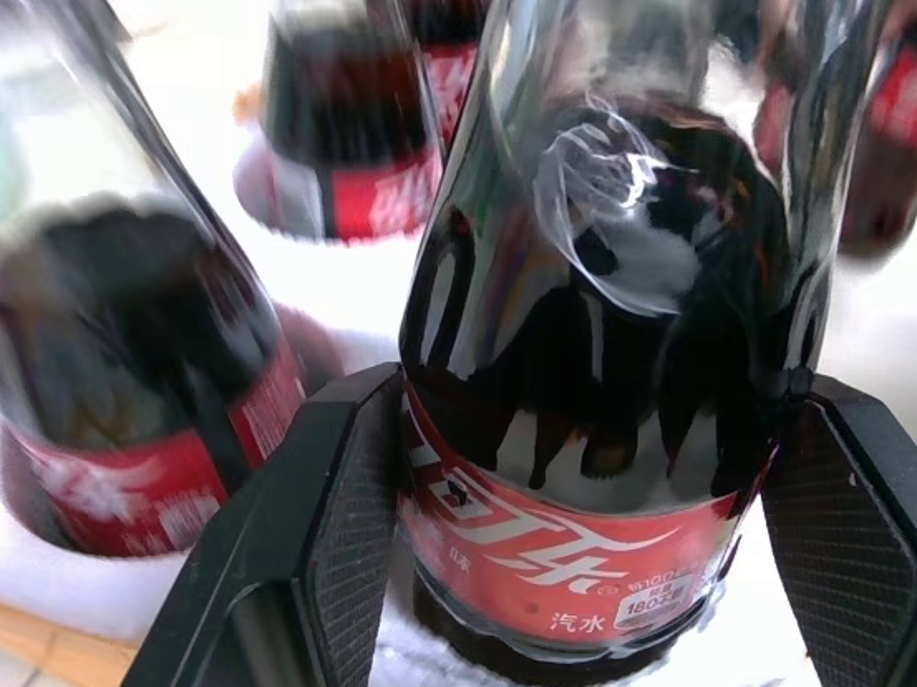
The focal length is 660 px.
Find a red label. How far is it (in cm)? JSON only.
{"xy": [554, 573], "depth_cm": 7.8}
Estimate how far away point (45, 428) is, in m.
0.110
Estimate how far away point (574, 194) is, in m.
0.065
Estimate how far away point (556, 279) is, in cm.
6.6
